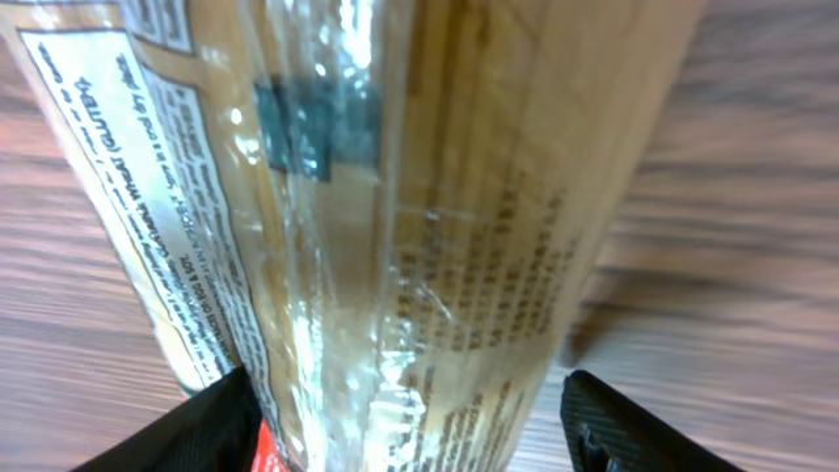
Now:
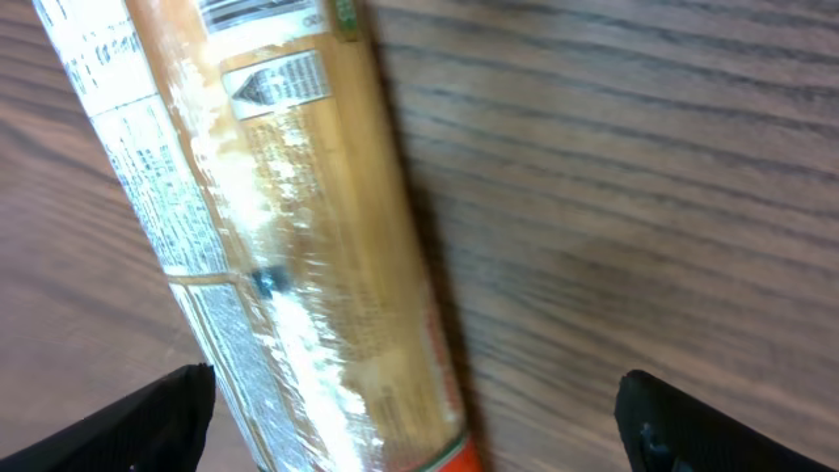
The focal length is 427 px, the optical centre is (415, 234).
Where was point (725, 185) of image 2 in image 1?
out of view
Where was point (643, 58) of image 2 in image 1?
out of view
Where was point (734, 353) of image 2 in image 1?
out of view
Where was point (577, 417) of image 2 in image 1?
out of view
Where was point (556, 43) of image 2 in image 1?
out of view
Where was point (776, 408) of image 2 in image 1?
out of view
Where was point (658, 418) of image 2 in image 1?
on the gripper
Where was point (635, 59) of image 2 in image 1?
out of view
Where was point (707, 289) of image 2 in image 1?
out of view
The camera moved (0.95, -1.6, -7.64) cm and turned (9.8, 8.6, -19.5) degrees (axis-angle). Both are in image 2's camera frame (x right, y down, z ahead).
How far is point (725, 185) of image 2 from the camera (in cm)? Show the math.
Match in image 1: out of view, so can't triangulate
Estimated depth: about 12.1 cm
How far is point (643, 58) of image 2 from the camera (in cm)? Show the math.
Match in image 1: out of view, so can't triangulate
Estimated depth: about 11.4 cm
